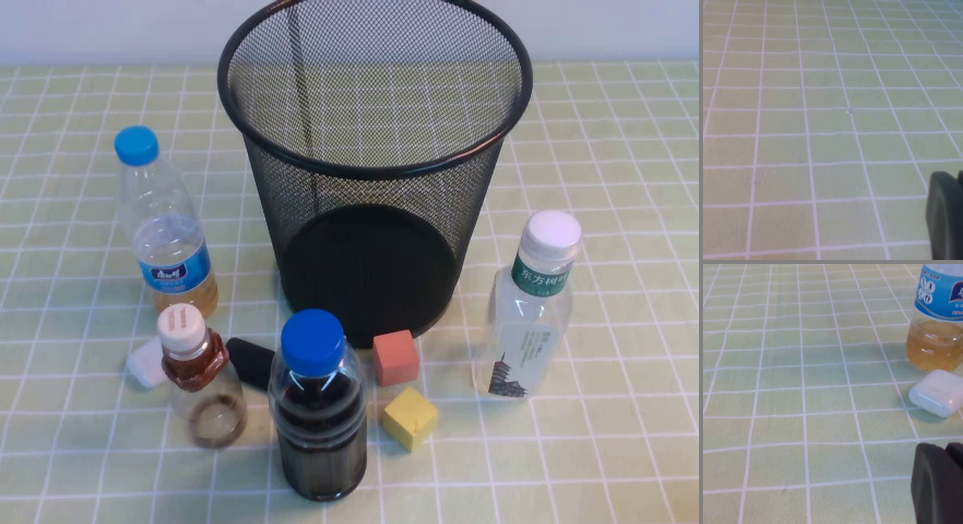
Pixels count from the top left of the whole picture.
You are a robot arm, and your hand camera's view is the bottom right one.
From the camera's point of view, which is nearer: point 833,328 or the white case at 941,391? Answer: Should be the white case at 941,391.
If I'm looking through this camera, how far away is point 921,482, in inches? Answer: Close to 4.0 in.
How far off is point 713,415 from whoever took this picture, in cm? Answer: Its depth is about 30.8 cm.
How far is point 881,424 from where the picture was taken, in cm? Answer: Looks like 30.0 cm.
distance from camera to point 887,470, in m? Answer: About 0.261 m.
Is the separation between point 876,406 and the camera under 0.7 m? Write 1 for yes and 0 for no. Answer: 1
